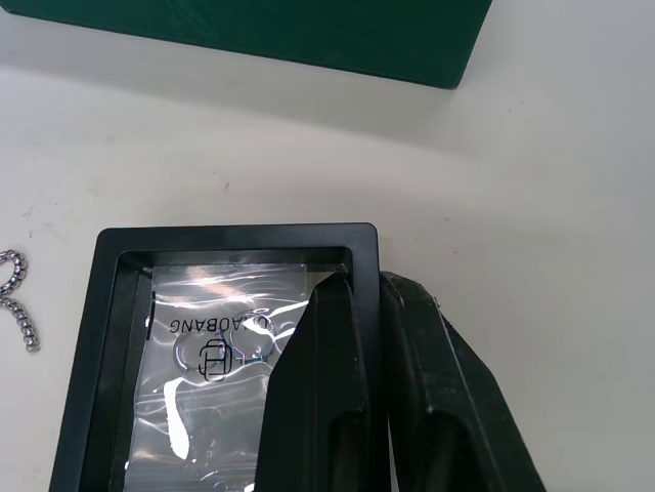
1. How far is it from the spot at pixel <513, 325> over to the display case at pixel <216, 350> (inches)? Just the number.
2.9
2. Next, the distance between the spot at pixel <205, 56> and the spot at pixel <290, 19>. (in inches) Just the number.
1.4
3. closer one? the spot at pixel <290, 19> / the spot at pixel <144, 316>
spot at pixel <144, 316>
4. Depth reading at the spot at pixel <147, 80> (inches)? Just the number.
5.4
